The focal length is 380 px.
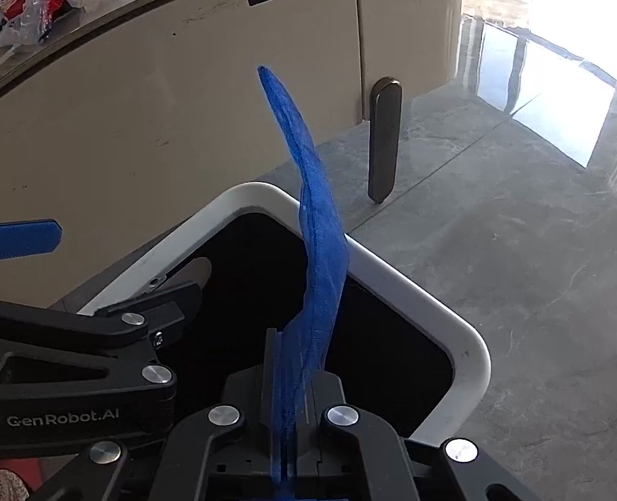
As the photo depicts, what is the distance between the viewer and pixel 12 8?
0.207 metres

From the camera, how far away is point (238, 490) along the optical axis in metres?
0.067

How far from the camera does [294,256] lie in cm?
24.6

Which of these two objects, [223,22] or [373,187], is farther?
[373,187]

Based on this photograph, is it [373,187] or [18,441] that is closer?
[18,441]

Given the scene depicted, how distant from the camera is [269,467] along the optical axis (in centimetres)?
6.8

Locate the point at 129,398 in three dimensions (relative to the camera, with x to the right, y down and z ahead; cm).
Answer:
(-4.4, 3.8, 8.2)

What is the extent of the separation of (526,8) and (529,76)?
0.783 m

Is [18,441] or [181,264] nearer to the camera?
[18,441]

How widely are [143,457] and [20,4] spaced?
373mm

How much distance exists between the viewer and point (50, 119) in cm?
24.7

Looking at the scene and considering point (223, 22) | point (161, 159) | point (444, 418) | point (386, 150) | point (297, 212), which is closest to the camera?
point (444, 418)

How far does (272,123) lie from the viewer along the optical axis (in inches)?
15.92

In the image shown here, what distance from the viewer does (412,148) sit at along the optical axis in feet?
2.226

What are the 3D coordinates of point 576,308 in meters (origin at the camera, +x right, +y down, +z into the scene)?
(0.401, 0.085, 0.454)

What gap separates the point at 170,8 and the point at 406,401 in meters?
0.330

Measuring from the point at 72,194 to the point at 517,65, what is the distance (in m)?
1.110

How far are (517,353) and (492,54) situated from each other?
90.0 cm

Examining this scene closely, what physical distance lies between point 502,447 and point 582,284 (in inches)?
11.18

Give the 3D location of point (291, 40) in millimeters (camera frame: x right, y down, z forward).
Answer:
(-14, -212, 340)

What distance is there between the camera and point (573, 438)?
350mm

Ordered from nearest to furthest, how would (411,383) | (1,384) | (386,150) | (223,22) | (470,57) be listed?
1. (1,384)
2. (411,383)
3. (223,22)
4. (386,150)
5. (470,57)

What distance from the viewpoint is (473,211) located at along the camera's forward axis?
1.898ft
